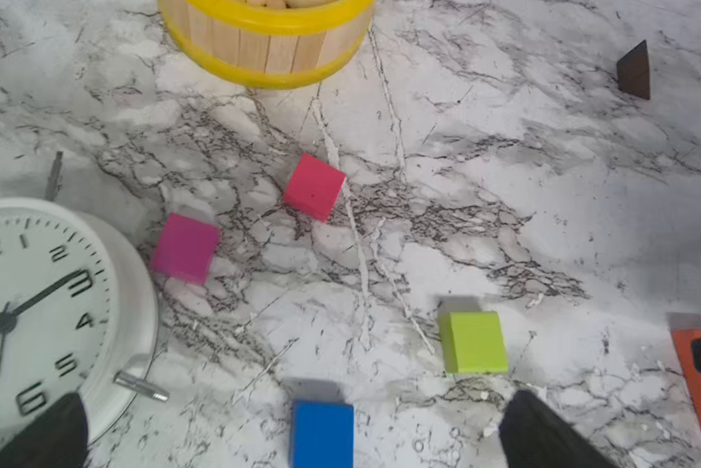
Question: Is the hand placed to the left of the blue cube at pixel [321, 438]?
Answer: yes

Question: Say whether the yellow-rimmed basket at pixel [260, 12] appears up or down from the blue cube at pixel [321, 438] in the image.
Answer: up

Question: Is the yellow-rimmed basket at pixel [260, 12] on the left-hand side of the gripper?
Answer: yes

